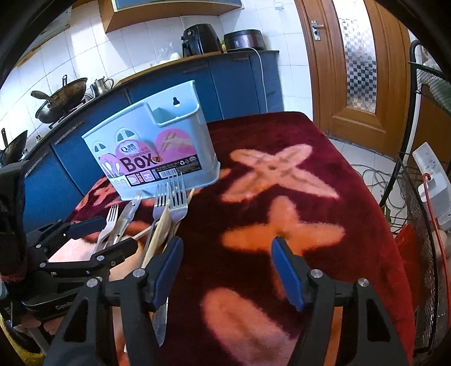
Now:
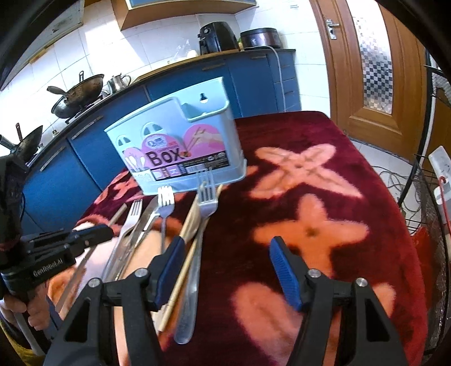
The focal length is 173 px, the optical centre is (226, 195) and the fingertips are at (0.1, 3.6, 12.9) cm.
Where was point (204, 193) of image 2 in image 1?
[175, 198]
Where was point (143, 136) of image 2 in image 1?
[117, 142]
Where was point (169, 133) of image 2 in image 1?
[141, 139]
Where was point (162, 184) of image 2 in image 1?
[136, 190]
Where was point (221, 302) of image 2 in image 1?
[191, 307]
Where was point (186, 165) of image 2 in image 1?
[159, 170]
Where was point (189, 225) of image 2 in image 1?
[159, 230]
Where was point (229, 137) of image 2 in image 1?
[201, 141]
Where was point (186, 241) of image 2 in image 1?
[158, 245]
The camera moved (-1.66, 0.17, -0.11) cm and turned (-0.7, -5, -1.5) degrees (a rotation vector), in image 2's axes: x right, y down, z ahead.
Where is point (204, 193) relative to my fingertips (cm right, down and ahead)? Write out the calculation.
Match in image 1: (175, 198)
Lens distortion: too large to triangulate
Depth by eye ~ 21.6 cm
Right of the camera = (x - centre x) * depth / focal length = (204 - 226) * 21.6 / 173 = -2.7 cm
Down from the camera = (y - centre y) * depth / focal length = (193 - 195) * 21.6 / 173 = -0.2 cm
From the fingertips = (right, down, depth) - fingertips = (-2.7, -0.2, 21.6) - (0.1, 3.6, 12.9) = (-2.8, -3.8, 8.7) cm
Would the fingertips close on that exact spot? no
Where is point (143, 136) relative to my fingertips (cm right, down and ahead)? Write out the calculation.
Match in image 1: (117, 142)
Lens distortion: too large to triangulate
Depth by eye ~ 20.6 cm
Right of the camera ~ -11.2 cm
Down from the camera ~ -8.0 cm
From the fingertips = (right, down, depth) - fingertips = (-11.2, -8.0, 20.6) - (0.1, 3.6, 12.9) = (-11.3, -11.6, 7.7) cm
Would the fingertips close on that exact spot? no
